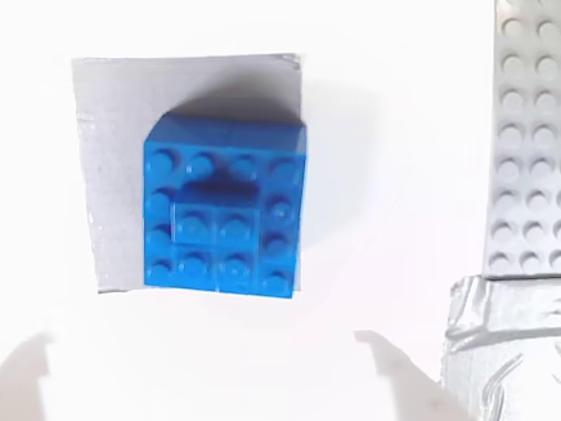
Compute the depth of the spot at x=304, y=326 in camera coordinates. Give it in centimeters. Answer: 17.2cm
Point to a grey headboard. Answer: not in frame
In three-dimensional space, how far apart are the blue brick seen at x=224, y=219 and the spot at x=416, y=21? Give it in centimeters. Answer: 5.7cm
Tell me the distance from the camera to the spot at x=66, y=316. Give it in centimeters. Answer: 17.6cm
